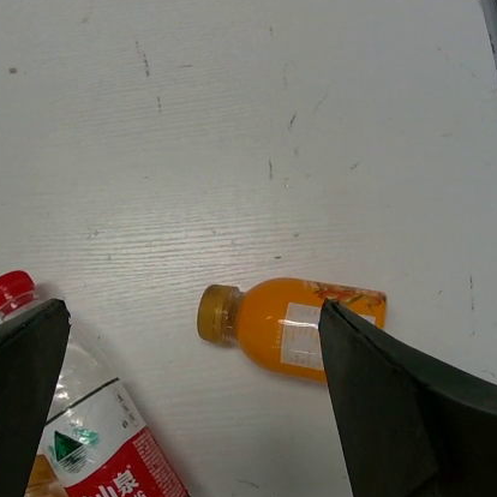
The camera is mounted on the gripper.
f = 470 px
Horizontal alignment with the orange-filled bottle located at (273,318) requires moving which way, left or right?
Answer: Right
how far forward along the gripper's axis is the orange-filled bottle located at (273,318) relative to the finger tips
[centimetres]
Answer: Roughly 7.4 centimeters
